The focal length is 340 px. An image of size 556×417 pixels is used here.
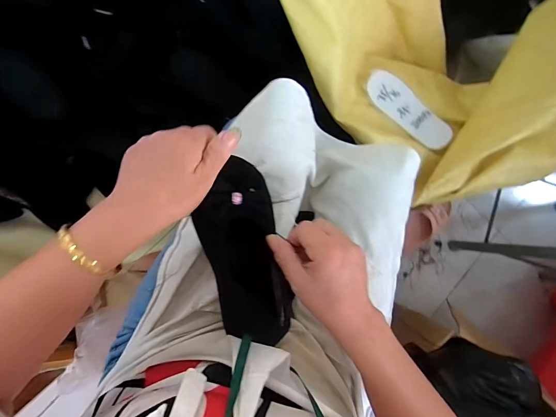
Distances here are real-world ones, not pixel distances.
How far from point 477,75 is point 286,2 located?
0.619 m

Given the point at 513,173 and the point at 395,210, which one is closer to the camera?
the point at 395,210

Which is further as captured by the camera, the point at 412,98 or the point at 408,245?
the point at 408,245

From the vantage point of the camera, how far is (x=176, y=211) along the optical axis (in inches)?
11.73

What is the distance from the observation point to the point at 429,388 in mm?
349

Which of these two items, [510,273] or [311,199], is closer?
[311,199]

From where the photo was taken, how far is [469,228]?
3.218 ft

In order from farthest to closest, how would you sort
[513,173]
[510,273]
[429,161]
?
[510,273], [429,161], [513,173]

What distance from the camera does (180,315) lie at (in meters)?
0.411

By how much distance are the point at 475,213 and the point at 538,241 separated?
0.336m

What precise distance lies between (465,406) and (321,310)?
407 mm

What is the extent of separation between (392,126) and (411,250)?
1.412 ft

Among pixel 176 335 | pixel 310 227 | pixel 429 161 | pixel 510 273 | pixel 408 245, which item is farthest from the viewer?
pixel 510 273

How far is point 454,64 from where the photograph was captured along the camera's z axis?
3.083 feet

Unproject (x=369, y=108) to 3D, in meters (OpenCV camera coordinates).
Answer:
(0.179, -0.198, 0.663)

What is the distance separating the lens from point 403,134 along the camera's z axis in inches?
25.88

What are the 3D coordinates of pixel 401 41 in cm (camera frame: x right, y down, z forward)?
(27.7, -37.6, 75.7)

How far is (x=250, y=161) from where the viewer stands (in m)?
0.413

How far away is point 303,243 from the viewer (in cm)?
34.0

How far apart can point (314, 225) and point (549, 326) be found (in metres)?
1.016

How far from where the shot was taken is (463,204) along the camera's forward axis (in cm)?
98.7

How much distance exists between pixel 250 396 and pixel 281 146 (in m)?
0.277

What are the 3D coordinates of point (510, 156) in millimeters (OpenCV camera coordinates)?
(394, -88, 573)
